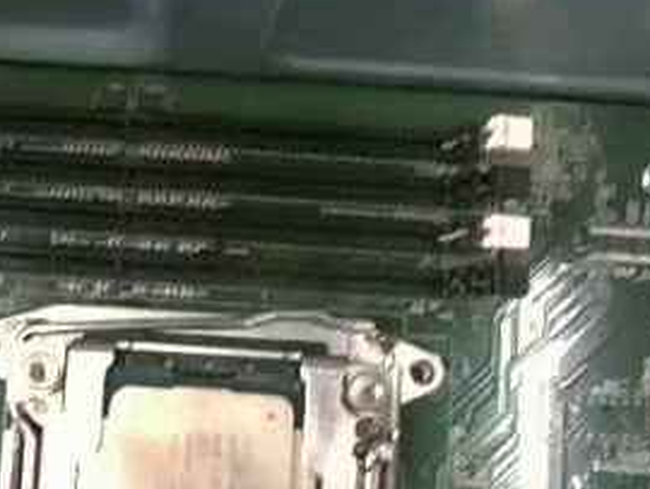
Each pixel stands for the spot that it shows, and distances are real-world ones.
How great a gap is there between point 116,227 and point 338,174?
0.050 meters

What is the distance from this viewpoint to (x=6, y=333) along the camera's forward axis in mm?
197

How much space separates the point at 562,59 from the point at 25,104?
114 mm

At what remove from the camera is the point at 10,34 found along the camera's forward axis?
0.667ft

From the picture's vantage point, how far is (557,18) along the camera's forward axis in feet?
0.613

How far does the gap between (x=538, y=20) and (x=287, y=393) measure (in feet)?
0.289

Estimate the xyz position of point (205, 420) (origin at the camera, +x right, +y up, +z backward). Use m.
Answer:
(-0.025, -0.036, -0.195)

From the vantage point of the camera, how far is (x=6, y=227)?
20.0 cm

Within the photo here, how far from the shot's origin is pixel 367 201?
0.698 feet

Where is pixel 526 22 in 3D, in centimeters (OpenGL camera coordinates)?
(3.7, 4.2, -19.0)

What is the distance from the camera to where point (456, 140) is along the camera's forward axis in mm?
216

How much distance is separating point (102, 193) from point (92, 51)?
3.2cm

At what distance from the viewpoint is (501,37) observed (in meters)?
0.197

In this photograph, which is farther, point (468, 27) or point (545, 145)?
point (545, 145)

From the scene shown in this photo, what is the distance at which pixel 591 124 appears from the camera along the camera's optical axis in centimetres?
22.6

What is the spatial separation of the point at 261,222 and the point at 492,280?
0.163 ft

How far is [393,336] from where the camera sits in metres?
0.211

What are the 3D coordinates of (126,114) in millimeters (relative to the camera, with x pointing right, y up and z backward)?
(-44, 28, -207)

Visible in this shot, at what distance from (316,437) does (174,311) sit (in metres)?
0.040
